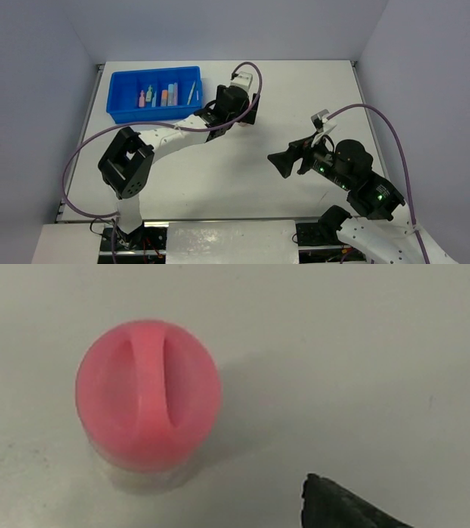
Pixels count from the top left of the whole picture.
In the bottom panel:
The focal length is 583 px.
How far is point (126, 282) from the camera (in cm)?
29.9
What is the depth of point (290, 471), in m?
0.284
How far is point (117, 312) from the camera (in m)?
0.296
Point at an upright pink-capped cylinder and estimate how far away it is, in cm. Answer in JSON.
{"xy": [147, 396], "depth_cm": 15.7}
